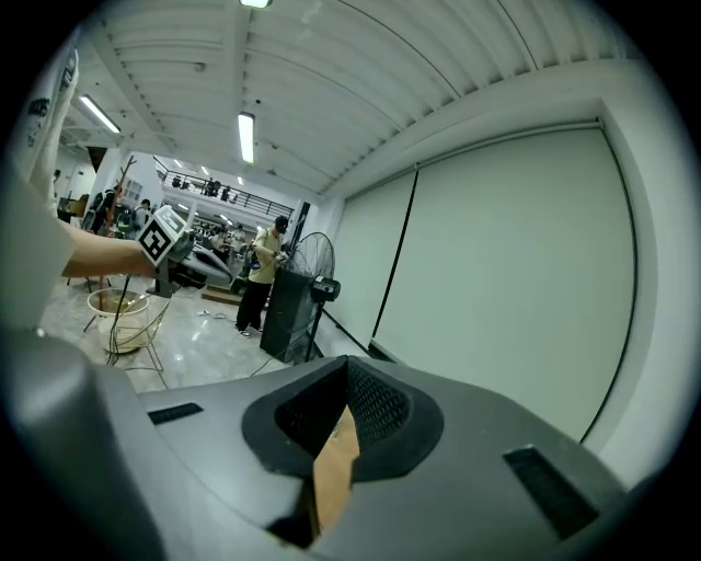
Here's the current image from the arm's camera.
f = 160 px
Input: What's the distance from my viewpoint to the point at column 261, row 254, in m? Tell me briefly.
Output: I'd say 1.99 m.
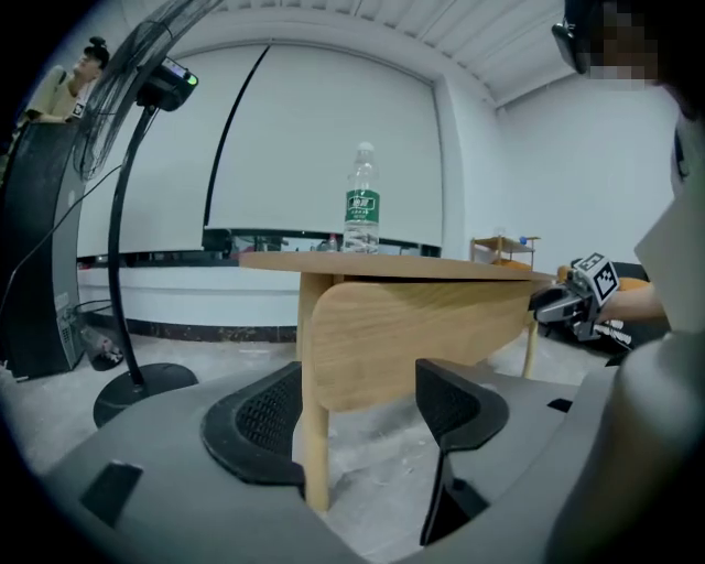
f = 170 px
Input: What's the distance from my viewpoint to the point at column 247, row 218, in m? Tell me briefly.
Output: I'd say 0.86 m.
